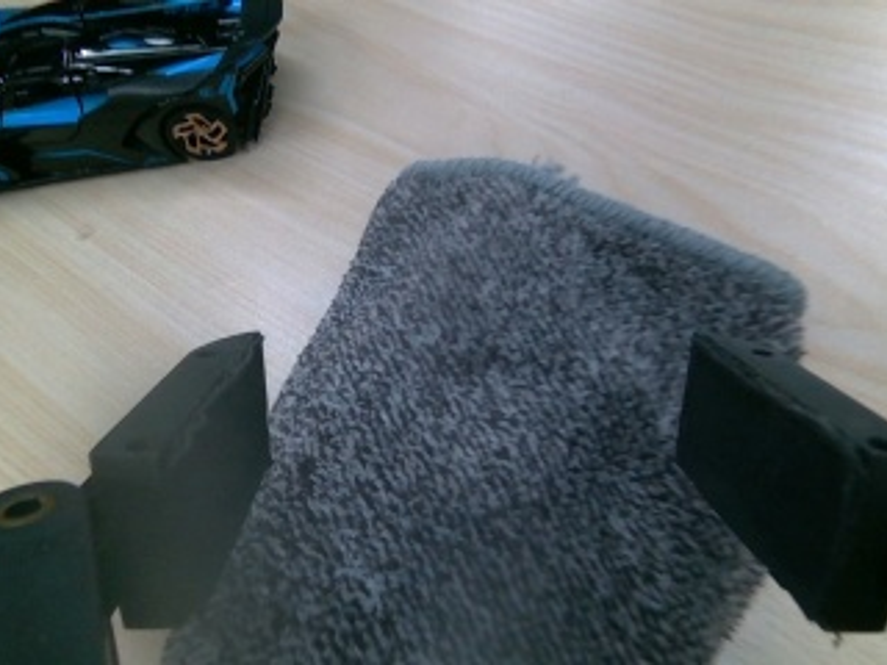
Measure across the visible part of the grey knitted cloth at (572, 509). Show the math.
True span: about 9.4 cm
Edge pixels: (286, 383), (753, 589)
Span in the image = sqrt((753 - 286)^2 + (589 - 383)^2) = 510 px
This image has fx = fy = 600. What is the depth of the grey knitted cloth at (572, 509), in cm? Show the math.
Depth = focal length * true span / span in the image = 600 * 9.4 / 510 = 11.1 cm
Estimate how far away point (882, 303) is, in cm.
15.4
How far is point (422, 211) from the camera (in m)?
0.160
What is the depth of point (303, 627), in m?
0.097
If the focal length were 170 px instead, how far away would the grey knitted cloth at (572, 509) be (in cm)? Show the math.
Depth = focal length * true span / span in the image = 170 * 9.4 / 510 = 3.1 cm
